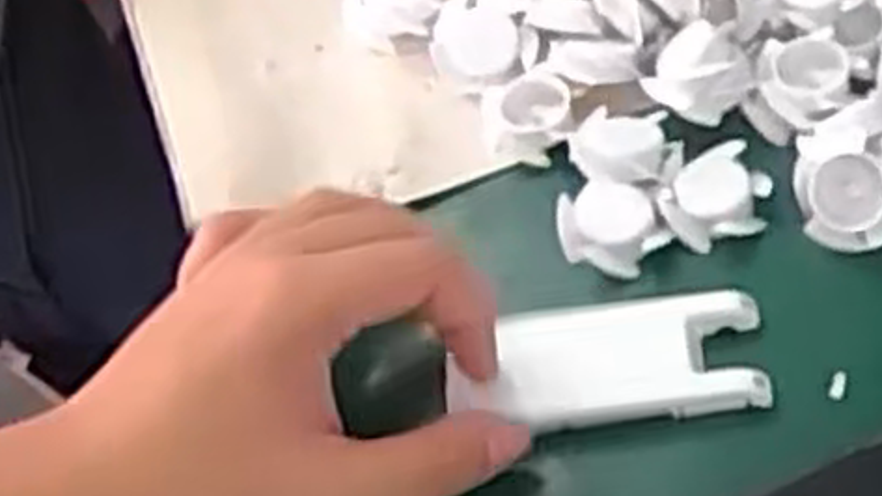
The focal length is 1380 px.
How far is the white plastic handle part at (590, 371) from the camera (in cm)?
45.3
